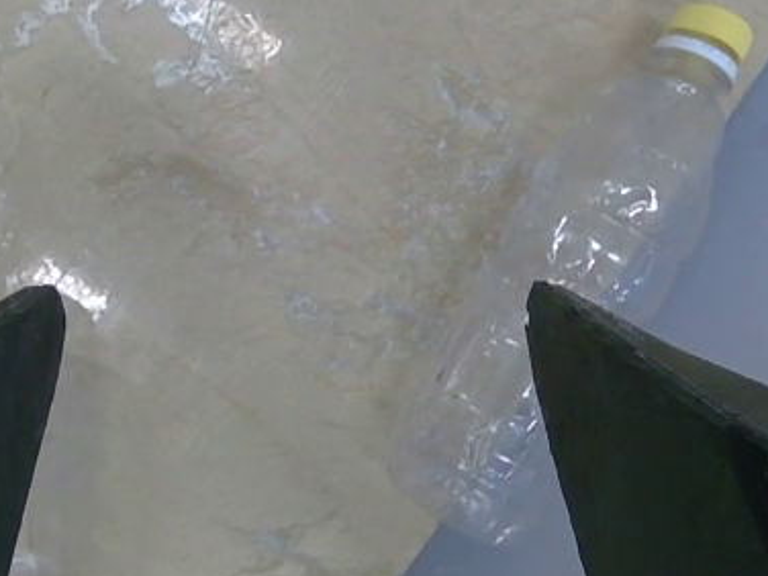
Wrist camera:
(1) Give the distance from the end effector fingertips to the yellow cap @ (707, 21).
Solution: 22.2 centimeters
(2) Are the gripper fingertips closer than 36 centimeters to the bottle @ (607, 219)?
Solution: yes
